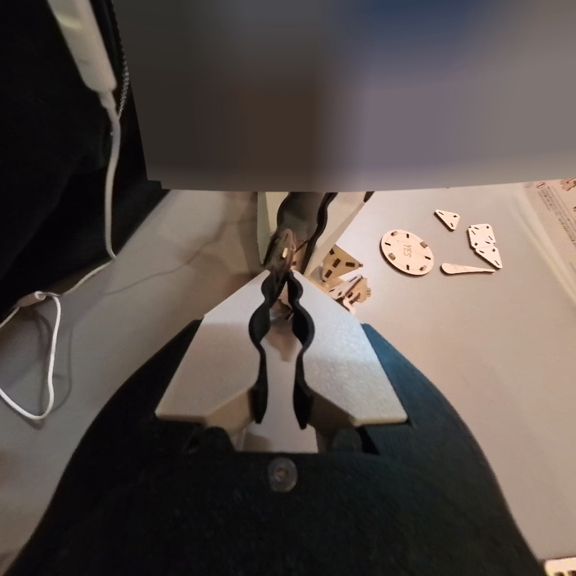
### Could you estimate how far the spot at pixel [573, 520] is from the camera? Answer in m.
Close to 0.158m.

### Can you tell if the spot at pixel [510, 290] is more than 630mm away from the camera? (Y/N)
N

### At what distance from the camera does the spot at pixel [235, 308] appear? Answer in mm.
Looks like 101mm.

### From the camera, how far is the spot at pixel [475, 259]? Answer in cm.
Close to 26.7cm.

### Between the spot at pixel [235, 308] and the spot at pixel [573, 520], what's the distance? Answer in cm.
I'd say 24.3cm.

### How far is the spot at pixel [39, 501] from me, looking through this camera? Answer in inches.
4.4in from the camera.

